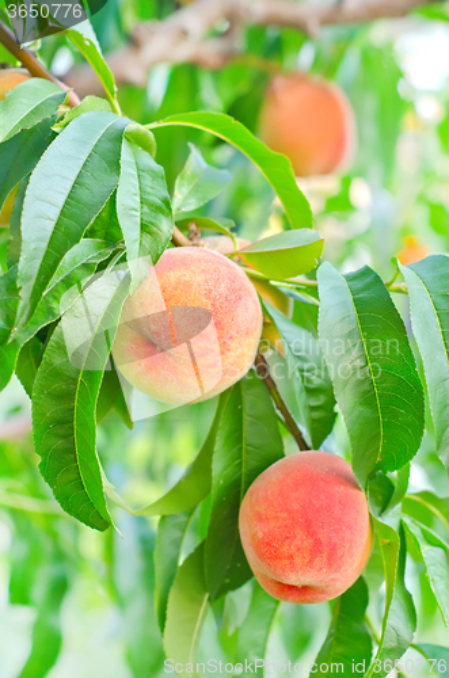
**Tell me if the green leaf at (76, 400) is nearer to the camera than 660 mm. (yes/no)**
Yes

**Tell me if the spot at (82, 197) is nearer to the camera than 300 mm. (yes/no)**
No

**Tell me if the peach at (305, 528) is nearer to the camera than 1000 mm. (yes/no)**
Yes

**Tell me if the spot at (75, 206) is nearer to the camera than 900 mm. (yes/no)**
Yes

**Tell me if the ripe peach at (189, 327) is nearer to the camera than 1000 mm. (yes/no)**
Yes

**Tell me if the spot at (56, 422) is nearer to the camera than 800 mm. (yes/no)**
Yes

